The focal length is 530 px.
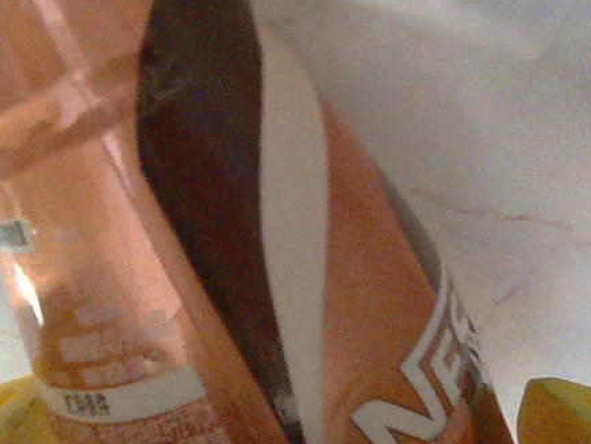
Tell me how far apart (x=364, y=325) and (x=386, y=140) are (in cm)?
4.4

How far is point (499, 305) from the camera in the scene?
4.52 inches

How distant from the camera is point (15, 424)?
75 mm

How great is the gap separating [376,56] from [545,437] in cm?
6.8

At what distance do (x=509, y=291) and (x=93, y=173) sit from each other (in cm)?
9.3

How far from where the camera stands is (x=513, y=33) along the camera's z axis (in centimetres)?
8.7

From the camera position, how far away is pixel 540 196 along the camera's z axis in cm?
10.3

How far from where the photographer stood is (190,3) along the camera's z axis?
0.054 metres

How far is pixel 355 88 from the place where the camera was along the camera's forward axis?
0.089 meters

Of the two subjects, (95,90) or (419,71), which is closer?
(95,90)

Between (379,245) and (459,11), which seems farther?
(459,11)

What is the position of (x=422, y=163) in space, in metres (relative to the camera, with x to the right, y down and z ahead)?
(0.023, -0.011, 0.097)

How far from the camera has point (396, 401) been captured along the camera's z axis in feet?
0.199

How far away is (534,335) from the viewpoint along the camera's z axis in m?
0.120

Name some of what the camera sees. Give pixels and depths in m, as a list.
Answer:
- orange bottle (214, 291): 0.053 m

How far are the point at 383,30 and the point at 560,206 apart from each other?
51 millimetres

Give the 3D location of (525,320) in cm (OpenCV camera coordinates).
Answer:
(5.1, 2.2, 11.8)
